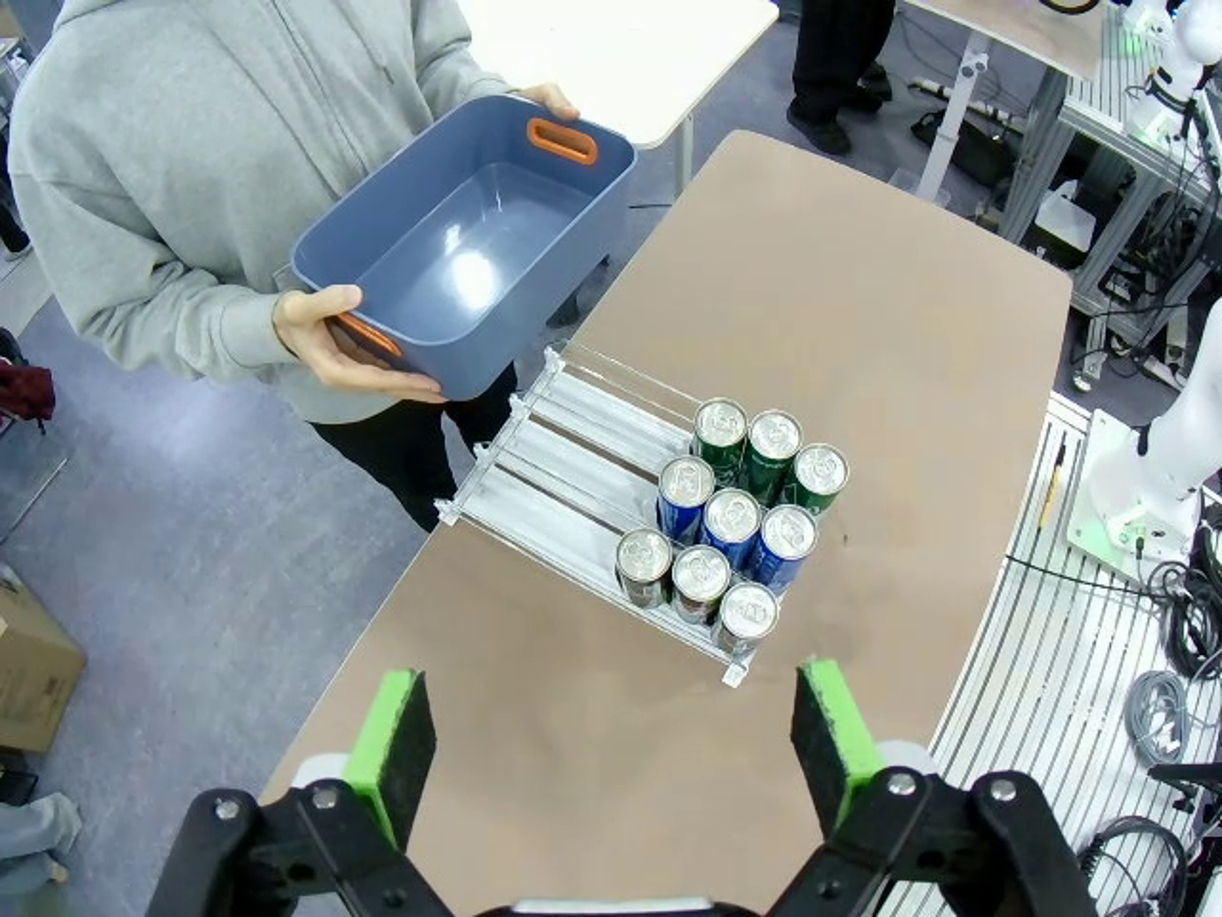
(1) In this picture, how far from the camera is the cans at (732, 522)? [cm]
Solution: about 60.2 centimeters
(2) the cans at (732, 522), width
[cm]
Solution: about 5.6 centimeters
